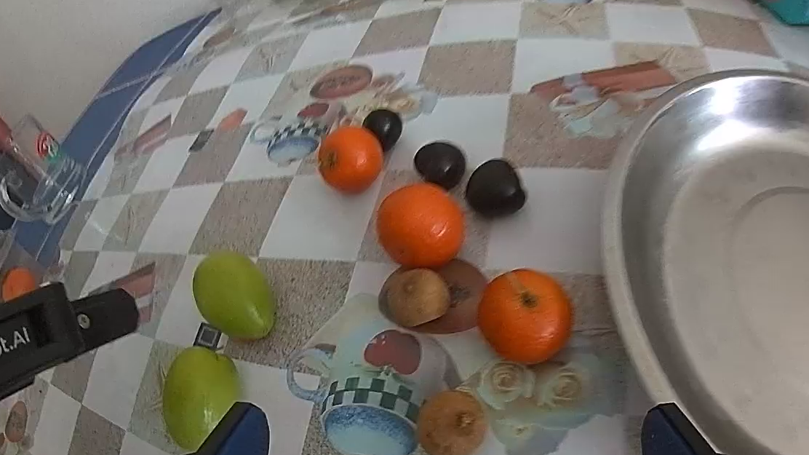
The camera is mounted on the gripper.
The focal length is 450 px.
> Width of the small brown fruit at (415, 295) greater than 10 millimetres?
Yes
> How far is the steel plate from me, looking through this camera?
Around 163 millimetres.
